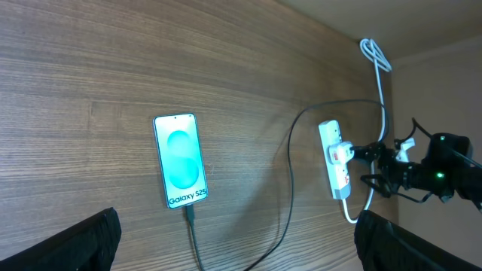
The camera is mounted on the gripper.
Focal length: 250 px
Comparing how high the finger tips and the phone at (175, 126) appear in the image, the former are lower.
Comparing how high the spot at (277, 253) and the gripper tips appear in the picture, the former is lower.
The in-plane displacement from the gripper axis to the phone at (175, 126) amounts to 104 mm to the left and 83 mm down.
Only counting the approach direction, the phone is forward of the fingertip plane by 279 mm.
